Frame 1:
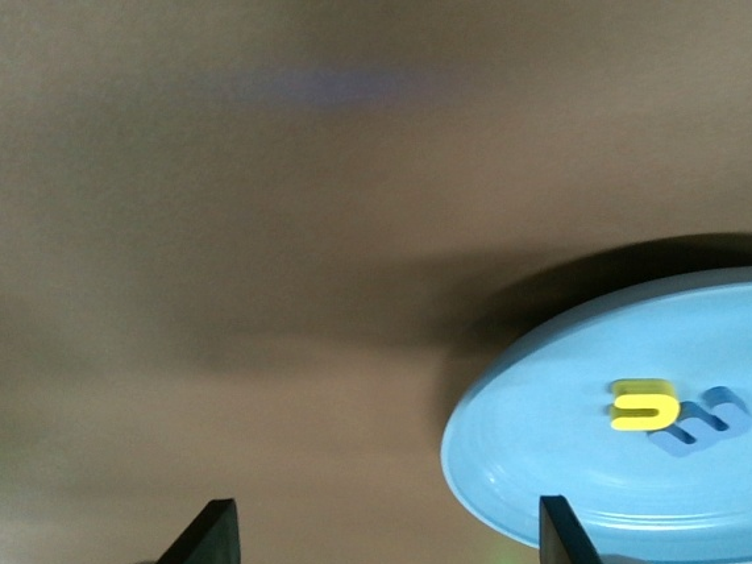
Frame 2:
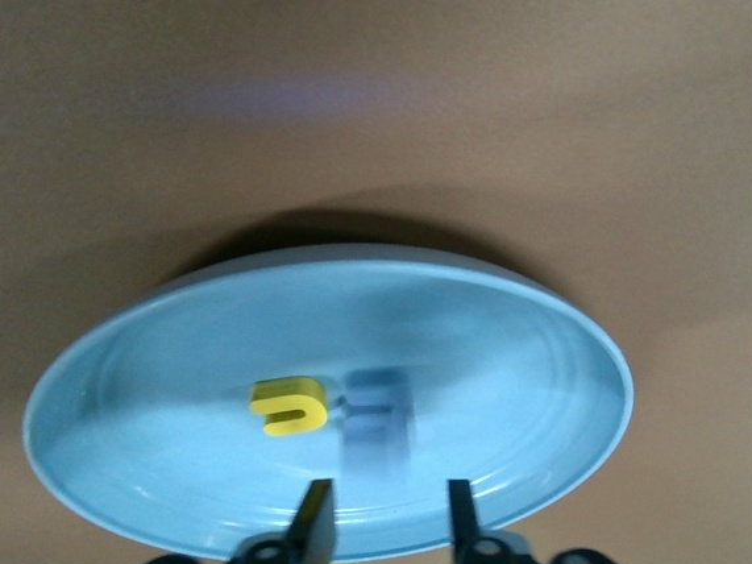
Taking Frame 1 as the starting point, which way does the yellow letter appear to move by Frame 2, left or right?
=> left
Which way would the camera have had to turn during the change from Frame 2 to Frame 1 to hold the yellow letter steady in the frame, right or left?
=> right
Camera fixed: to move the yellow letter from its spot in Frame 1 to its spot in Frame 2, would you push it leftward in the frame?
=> yes
